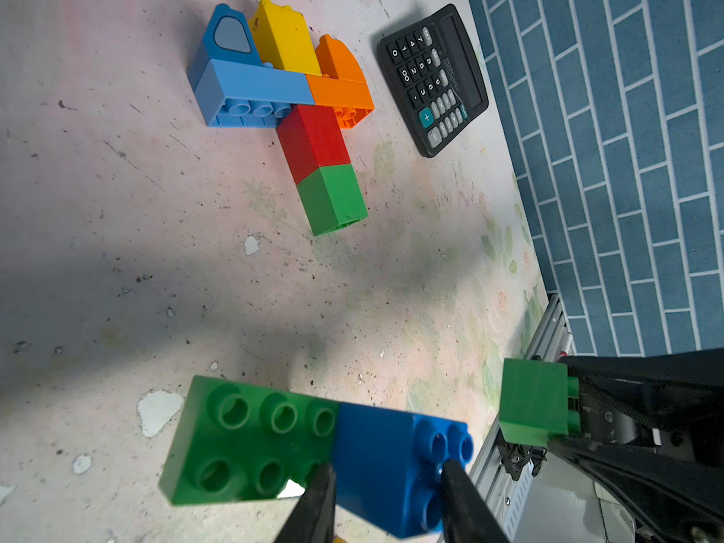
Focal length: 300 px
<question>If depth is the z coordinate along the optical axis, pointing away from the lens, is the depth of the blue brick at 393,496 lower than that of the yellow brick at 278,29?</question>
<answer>Yes.</answer>
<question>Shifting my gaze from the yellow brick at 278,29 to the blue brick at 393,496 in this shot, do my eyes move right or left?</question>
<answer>Right.</answer>
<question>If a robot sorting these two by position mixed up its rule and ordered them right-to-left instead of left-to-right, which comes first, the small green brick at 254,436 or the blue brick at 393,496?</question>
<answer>The blue brick.</answer>
